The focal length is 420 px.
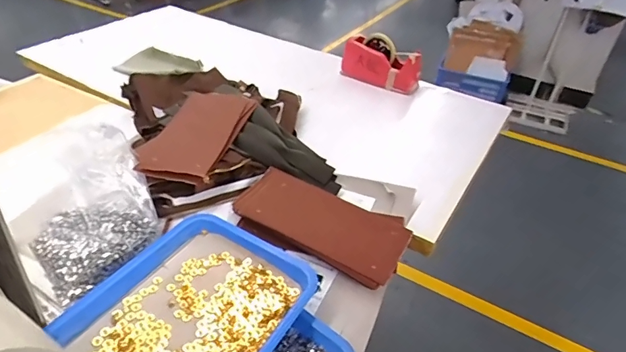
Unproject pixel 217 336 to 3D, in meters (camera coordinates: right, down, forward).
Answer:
(-0.113, 0.191, 0.496)

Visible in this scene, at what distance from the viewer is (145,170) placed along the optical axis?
661 millimetres

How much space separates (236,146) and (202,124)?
7.6cm

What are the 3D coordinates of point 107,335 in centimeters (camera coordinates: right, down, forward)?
(-23.8, 18.5, 48.3)

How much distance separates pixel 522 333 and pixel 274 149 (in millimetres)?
1043

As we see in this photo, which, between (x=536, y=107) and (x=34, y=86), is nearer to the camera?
(x=34, y=86)

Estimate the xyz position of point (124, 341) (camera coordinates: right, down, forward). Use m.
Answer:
(-0.217, 0.190, 0.481)

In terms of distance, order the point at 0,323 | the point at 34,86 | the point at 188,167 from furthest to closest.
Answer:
1. the point at 34,86
2. the point at 188,167
3. the point at 0,323

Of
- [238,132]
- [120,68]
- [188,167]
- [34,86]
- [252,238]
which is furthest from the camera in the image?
[120,68]

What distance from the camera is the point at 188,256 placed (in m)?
0.581

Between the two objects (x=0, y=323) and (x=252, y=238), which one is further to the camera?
(x=252, y=238)

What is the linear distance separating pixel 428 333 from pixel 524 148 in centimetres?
107.8

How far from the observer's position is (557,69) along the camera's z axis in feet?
7.563

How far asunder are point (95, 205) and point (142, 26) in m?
0.786

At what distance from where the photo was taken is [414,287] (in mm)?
1420

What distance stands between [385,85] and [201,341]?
740 millimetres

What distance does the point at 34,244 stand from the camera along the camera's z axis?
56.6cm

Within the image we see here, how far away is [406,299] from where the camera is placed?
4.690 ft

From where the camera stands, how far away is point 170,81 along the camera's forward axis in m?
0.936

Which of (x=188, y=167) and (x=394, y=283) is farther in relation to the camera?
(x=394, y=283)

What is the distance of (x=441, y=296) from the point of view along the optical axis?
138.9 centimetres

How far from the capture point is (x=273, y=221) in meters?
0.641

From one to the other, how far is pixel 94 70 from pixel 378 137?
2.524 ft
